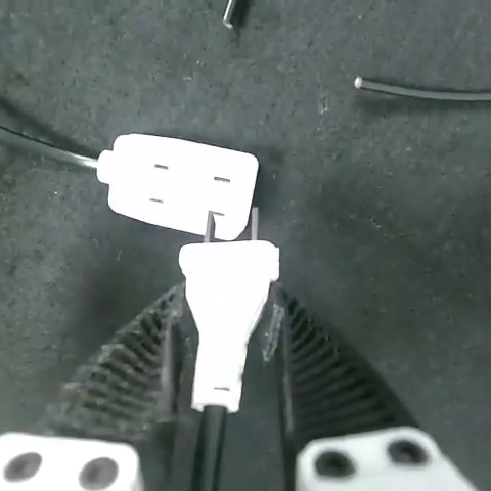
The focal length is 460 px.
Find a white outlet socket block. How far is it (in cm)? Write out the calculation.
Position in the image: (182, 183)
Edge pixels: (97, 167), (251, 200)
Size in the image = √((251 - 97)² + (200 - 167)²) = 157 px
True size ≈ 5.7 cm
Distance from the camera = focal length × true size / size in the image = 460 × 5.7 / 157 = 16.7 cm
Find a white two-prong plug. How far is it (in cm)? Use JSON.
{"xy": [229, 281], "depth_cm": 11.7}
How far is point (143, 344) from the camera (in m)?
0.10
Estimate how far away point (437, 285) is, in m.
0.18
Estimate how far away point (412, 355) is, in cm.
19.3
